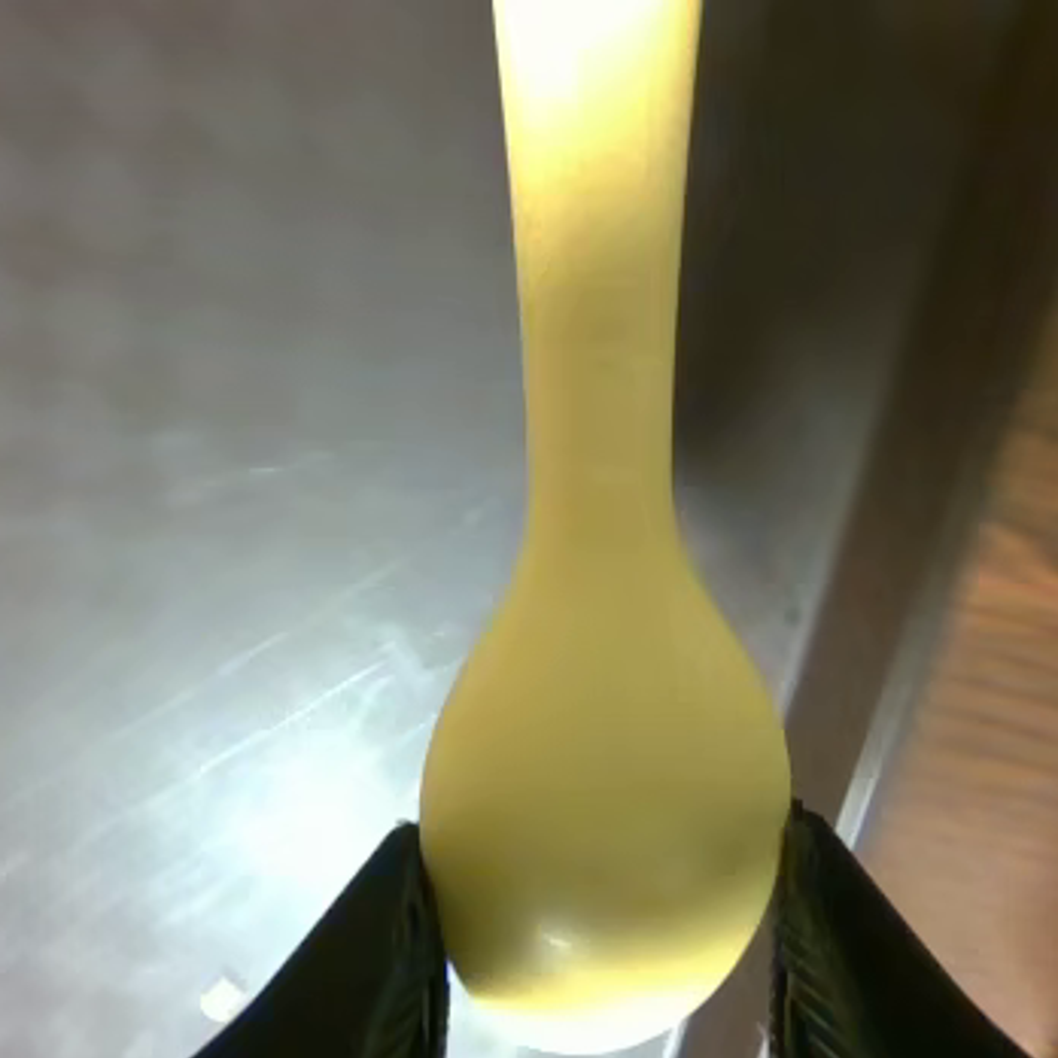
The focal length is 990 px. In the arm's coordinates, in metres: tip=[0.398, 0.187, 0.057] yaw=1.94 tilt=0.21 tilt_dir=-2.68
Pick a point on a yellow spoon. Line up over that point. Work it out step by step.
Yellow spoon: pixel (606, 785)
Going straight down, the gripper lands at: (578, 905)
Error right in the image ≈ 0.003 m
Error up in the image ≈ 0.016 m
Image right, in the arm's axes = (cos(yaw), sin(yaw)) = (cos(1.94), sin(1.94)) = (-0.361, 0.933)
Image up, in the arm's axes = (-sin(yaw), cos(yaw)) = (-0.933, -0.361)
Move = error right × image right + error up × image up = 0.003 × (-0.361, 0.933) + 0.016 × (-0.933, -0.361) = (-0.016, -0.003) m
Target = tip + move = (0.398, 0.187) + (-0.016, -0.003) = (0.382, 0.184) m
Distance to move = √((-0.016)² + (-0.003)²) = 0.016 m
Lined up already (within 0.02 m)? 0.016 < 0.02, so yes
